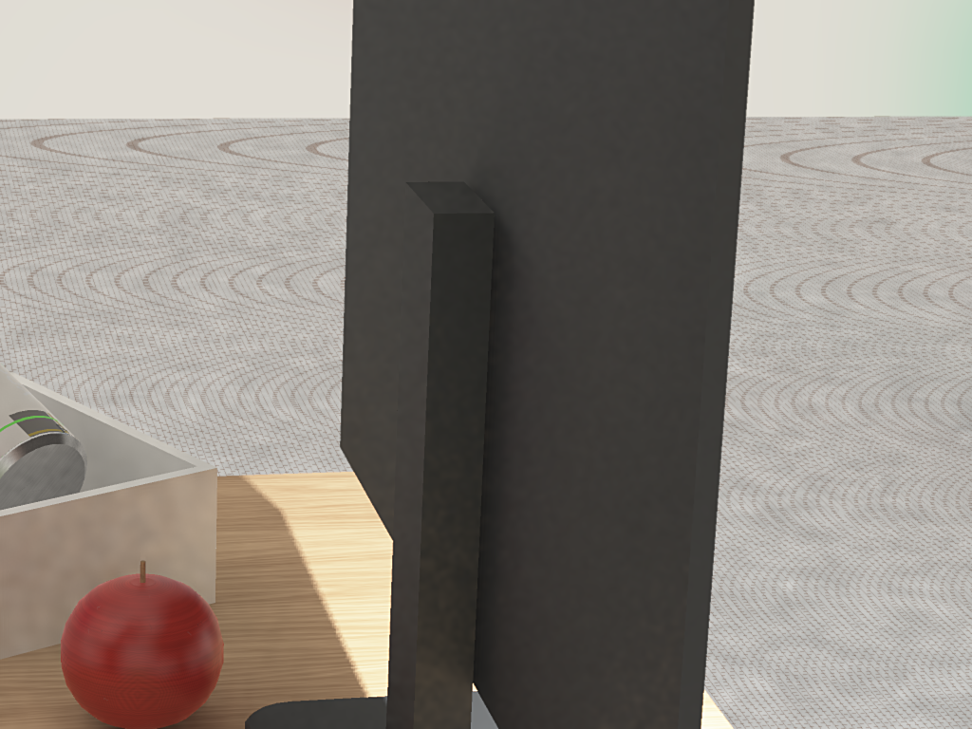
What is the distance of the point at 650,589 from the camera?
88.3cm

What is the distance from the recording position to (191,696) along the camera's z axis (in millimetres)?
1230

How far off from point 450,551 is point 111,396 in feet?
9.426

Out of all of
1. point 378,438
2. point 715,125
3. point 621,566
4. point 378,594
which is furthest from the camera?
point 378,594

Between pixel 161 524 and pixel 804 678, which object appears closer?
pixel 161 524

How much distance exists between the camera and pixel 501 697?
1.090 meters

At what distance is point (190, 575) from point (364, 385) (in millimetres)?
138

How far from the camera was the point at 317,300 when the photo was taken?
448.7 cm

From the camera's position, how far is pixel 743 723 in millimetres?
2919

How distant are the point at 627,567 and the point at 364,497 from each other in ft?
2.208

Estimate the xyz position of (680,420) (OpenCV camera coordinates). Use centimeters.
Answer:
(6.2, 1.8, 84.8)

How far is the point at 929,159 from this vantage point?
5.782 metres

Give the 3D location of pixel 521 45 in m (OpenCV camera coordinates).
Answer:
(0.014, -0.123, 1.031)

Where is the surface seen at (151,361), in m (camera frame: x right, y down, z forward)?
(-0.514, -0.005, 4.113)

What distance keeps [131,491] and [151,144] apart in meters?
4.299

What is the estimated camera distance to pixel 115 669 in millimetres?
1214

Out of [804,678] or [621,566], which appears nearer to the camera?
[621,566]

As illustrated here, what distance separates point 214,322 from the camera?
433.3cm

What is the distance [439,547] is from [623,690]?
0.681 ft

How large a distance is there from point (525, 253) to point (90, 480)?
50.2 centimetres

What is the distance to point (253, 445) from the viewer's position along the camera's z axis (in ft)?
12.298

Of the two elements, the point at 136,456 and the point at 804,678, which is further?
the point at 804,678

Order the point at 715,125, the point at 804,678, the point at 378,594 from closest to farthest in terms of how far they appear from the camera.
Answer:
the point at 715,125 < the point at 378,594 < the point at 804,678
